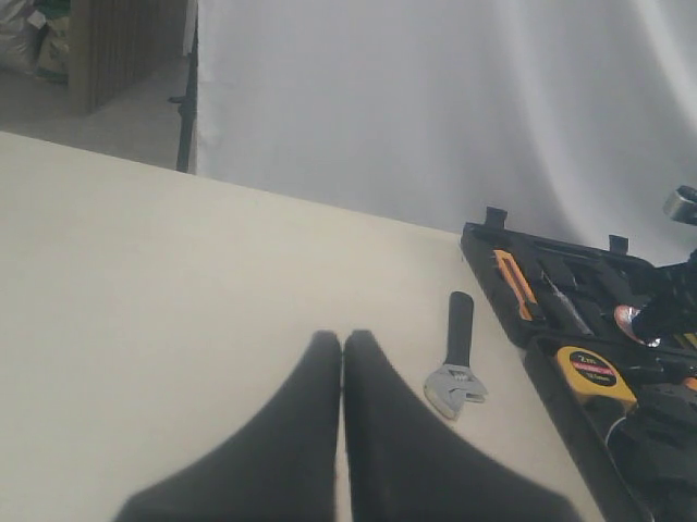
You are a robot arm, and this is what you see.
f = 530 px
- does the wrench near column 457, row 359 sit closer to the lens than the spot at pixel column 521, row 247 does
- Yep.
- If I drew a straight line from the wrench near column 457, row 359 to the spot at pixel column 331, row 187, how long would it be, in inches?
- 14.3 in.
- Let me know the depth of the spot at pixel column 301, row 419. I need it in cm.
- 7.7 cm.
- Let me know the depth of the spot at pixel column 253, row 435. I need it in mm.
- 73 mm.
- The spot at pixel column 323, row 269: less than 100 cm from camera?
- Yep.
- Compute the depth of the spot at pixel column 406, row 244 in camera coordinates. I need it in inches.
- 22.6 in.
